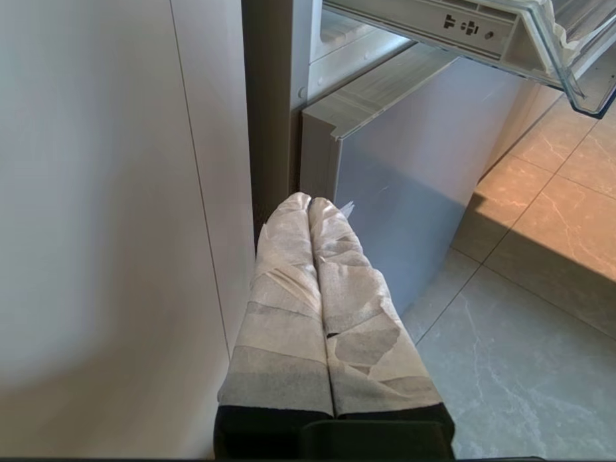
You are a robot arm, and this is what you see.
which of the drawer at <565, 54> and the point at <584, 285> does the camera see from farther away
point at <584, 285>
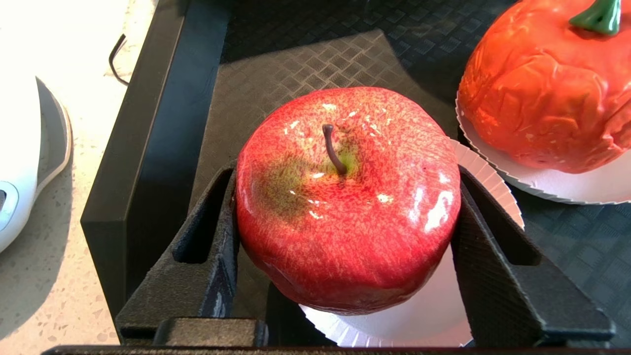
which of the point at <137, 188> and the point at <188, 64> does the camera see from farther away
point at <188, 64>
